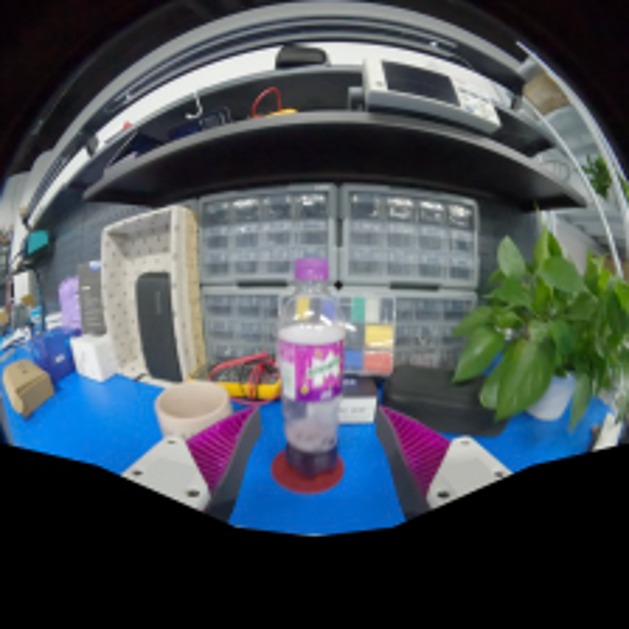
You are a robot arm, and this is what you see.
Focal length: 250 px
Operator: Check: the point at (422, 358) nearer than 90 cm to camera?
Robot: Yep.
Operator: distance camera the point at (506, 388)
In cm, please.
Robot: 21.3 cm.
Operator: How far away from the viewer does the point at (360, 287) sit? In cm, please.
Robot: 42.9 cm.
